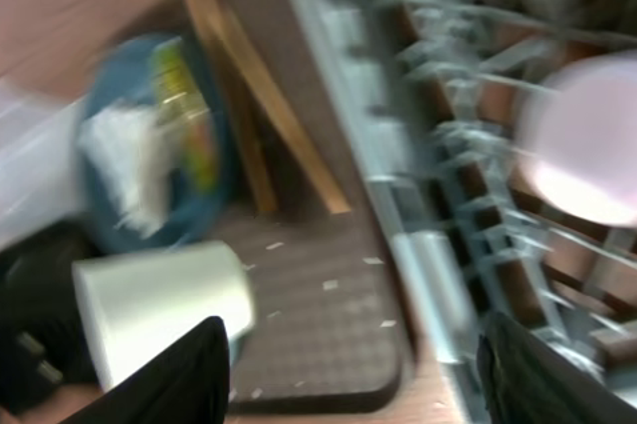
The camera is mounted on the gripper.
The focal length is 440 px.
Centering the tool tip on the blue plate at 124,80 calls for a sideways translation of 222 mm left.
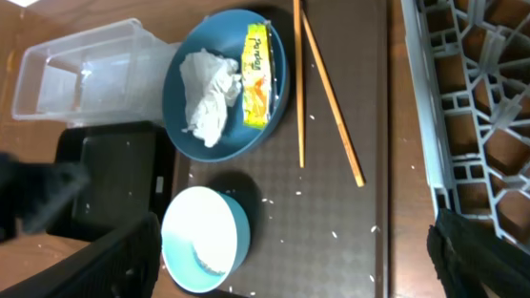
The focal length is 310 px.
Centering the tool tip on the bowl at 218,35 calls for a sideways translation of 106 mm left.
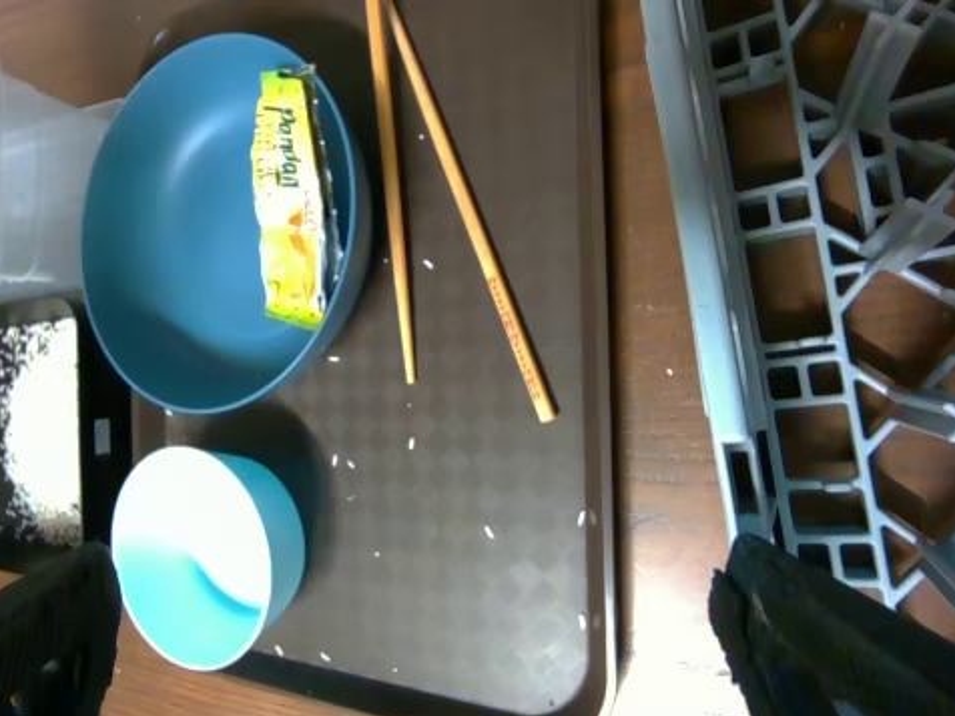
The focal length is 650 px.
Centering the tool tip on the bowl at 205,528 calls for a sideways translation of 126 mm left.
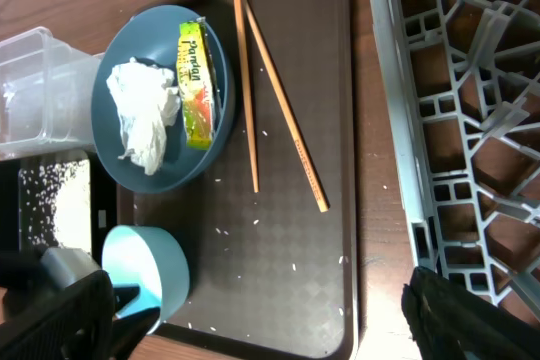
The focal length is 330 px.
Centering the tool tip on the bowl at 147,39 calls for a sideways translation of 128 mm left.
